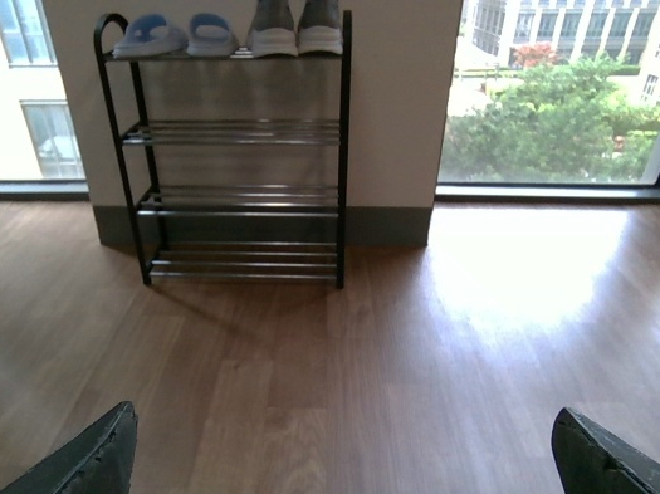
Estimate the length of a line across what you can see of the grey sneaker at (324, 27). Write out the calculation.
Real size ~ 7.8 cm
Edge pixels: (298, 27), (340, 27)
Size in pixels = 340 - 298 = 42 px
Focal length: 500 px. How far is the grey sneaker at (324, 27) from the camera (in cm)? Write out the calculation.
Depth = focal length * real size / size in pixels = 500 * 7.8 / 42 = 92.9 cm
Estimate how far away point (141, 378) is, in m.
0.924
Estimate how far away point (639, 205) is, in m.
1.524
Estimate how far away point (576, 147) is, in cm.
149.8
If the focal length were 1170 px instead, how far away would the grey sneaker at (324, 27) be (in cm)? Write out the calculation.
Depth = focal length * real size / size in pixels = 1170 * 7.8 / 42 = 217.3 cm
